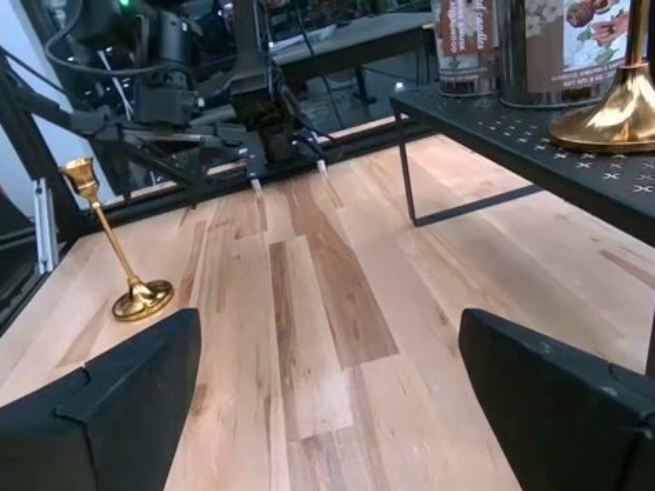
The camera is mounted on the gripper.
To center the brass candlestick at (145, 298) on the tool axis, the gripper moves 17 cm to the left and 16 cm down.
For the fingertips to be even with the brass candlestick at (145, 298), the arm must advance 32 cm.
